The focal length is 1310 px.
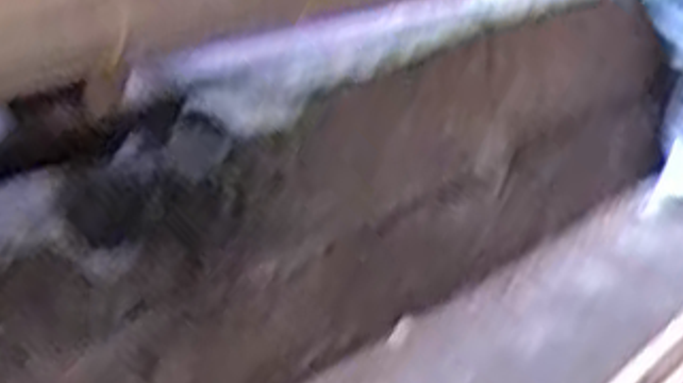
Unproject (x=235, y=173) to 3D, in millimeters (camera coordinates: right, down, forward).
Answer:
(-104, -18, 1282)

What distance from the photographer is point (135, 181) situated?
1208 millimetres

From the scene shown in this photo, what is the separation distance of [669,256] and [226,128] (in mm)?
753

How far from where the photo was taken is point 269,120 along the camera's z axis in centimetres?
130.6

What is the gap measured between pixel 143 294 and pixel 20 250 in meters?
0.137

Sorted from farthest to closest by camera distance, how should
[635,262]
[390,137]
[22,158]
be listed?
[635,262] → [390,137] → [22,158]

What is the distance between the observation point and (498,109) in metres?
1.611

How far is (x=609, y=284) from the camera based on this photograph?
166.1 cm

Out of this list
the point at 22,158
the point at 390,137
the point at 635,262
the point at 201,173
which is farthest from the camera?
the point at 635,262

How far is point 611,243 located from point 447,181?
0.338 meters

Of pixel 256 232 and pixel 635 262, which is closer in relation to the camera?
pixel 256 232

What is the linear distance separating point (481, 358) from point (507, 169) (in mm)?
279

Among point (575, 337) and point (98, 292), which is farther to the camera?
point (575, 337)

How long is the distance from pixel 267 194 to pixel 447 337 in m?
0.323

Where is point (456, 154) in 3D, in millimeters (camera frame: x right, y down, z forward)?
(135, -44, 1536)

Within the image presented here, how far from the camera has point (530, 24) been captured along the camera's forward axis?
1.681m

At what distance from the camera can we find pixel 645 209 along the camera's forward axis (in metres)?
1.837

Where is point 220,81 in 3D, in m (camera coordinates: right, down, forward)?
(-0.117, -0.106, 1.269)

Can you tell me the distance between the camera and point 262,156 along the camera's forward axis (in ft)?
4.258

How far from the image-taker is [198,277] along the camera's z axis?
1.269m

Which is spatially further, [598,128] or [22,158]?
[598,128]

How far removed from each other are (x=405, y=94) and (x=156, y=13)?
717mm

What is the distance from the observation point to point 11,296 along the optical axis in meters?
1.127
